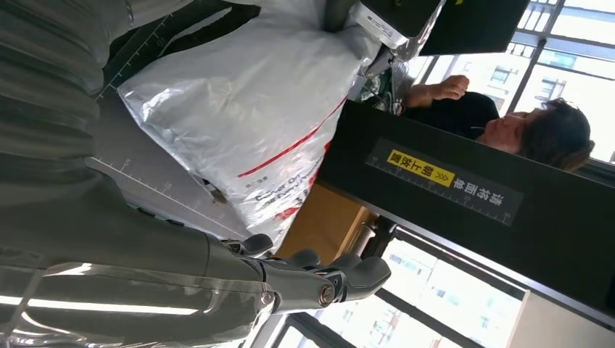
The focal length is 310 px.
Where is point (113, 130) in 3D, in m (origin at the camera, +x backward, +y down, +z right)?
(-0.237, -0.036, -0.147)

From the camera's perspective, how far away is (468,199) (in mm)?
417

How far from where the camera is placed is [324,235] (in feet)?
2.009

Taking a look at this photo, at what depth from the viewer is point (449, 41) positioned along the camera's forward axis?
2.079ft

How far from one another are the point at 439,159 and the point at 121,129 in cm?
39.4

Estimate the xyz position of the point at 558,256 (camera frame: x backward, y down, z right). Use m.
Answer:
(-0.365, 0.092, 0.297)

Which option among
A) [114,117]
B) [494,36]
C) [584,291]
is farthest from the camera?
[494,36]

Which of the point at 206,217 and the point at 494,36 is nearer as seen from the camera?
the point at 206,217

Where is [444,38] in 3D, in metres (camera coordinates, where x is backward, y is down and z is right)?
(-0.643, -0.289, 0.287)

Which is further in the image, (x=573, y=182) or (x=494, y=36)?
(x=494, y=36)

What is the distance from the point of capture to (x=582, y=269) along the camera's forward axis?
0.353 meters

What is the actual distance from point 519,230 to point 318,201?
1.140ft

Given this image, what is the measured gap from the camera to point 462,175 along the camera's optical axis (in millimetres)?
429

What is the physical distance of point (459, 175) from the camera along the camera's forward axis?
0.431m

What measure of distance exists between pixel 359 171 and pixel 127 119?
0.326 metres

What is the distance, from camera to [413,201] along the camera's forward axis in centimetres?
43.9

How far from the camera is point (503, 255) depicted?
384 millimetres

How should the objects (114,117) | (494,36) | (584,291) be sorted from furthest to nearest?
(494,36) > (584,291) > (114,117)

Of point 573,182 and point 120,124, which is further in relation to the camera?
point 573,182

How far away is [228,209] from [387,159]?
0.244m

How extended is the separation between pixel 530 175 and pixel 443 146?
11.3 cm

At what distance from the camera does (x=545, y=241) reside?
0.374 metres

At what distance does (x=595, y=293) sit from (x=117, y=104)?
50.9 cm
